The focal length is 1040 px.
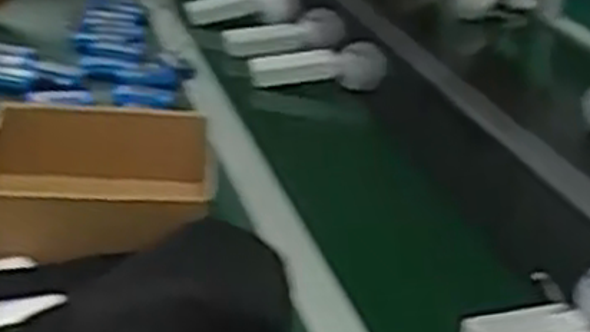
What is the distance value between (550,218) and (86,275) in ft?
2.75

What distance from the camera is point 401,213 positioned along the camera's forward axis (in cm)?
154.9

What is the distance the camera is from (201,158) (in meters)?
1.03

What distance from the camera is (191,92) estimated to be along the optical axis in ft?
4.39

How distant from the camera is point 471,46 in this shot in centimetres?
182.0

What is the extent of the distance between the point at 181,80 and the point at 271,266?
0.62 m

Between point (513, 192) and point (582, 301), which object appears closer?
point (582, 301)

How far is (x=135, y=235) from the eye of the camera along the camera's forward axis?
81.0 cm

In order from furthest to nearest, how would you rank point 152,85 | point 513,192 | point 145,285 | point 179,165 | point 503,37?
point 503,37
point 513,192
point 152,85
point 179,165
point 145,285

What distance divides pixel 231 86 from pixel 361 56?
0.26 meters

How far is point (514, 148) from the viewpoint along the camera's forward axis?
140.4cm

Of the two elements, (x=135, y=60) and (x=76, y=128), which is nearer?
(x=76, y=128)

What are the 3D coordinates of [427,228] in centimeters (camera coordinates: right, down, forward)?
(20.0, 9.4, 156.6)

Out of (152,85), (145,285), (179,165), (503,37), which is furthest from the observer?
(503,37)

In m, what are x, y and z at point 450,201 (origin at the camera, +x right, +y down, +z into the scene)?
(0.227, 0.051, 1.515)

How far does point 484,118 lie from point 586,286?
2.084ft

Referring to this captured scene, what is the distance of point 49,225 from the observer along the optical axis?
32.81 inches

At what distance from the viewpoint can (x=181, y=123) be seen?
102.6cm

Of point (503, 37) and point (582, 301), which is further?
point (503, 37)

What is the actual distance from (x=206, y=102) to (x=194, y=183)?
30.3 centimetres

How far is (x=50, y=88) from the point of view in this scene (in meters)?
1.34

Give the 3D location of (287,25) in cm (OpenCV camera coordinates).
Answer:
(-1.2, -21.4, 158.6)

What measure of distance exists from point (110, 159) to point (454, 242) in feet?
2.27
